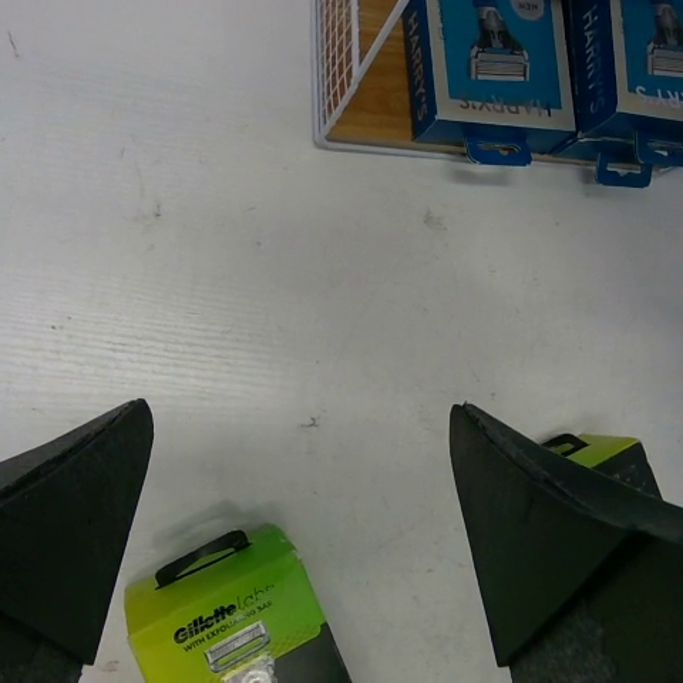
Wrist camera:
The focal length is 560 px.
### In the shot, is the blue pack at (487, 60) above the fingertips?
Yes.

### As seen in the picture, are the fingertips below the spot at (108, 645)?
No.

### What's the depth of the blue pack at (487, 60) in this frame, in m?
Roughly 0.374 meters from the viewpoint.

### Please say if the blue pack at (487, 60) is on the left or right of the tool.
Pretty sure it's right.

